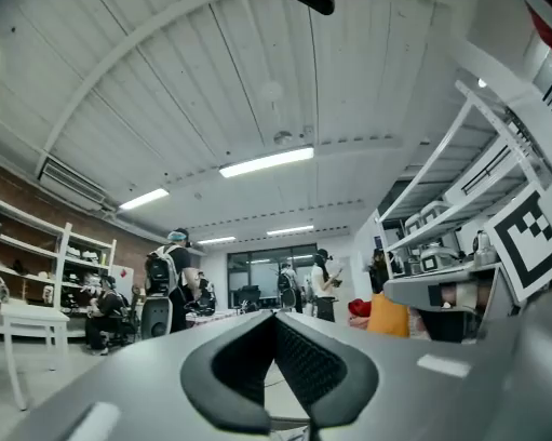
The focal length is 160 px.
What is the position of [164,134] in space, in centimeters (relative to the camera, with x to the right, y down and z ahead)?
(-142.9, -114.3, 173.6)

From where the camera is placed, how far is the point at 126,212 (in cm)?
314.9

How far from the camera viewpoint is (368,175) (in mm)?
2895

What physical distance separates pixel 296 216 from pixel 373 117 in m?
2.849

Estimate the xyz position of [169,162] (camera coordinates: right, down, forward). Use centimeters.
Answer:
(-164.5, -92.1, 218.2)

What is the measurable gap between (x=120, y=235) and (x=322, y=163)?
4.819 m

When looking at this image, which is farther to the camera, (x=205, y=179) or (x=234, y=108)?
(x=205, y=179)

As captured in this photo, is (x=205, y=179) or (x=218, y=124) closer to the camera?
(x=218, y=124)

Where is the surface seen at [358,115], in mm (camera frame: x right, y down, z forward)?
(1037, -1344, 1759)

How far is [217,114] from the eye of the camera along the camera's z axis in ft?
5.423

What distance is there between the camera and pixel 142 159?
6.535 ft

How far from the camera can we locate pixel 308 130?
6.516ft

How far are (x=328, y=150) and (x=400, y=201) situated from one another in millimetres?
1159

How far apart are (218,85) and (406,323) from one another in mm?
2885

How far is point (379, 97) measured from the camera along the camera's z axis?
4.935 ft

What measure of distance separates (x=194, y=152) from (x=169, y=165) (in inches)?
21.61

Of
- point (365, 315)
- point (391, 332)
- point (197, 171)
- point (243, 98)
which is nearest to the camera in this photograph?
point (391, 332)

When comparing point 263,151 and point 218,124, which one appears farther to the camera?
point 263,151

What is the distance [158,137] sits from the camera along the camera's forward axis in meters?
1.749

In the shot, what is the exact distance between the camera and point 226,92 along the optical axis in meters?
1.435

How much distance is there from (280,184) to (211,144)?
1437 mm

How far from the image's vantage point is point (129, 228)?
3183 mm

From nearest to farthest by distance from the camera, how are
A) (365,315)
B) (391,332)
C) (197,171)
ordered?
1. (391,332)
2. (365,315)
3. (197,171)
